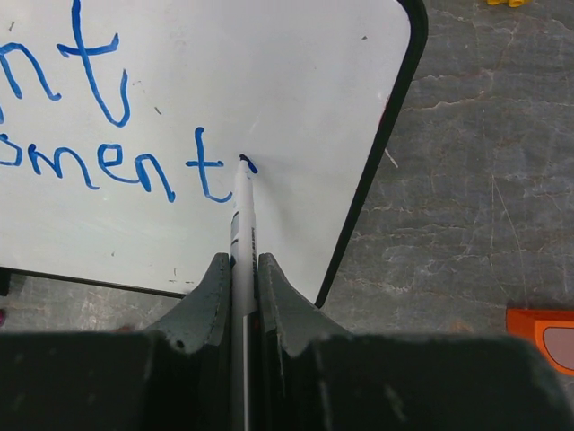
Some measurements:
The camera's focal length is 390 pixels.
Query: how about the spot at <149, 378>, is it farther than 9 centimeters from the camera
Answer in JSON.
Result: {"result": false}
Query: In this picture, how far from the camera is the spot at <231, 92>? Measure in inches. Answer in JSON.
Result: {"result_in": 6.1}
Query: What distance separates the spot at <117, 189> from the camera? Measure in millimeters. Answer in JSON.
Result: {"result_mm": 199}
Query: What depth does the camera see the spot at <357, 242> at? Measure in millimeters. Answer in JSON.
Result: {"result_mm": 305}
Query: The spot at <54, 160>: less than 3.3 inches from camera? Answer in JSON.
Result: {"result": false}
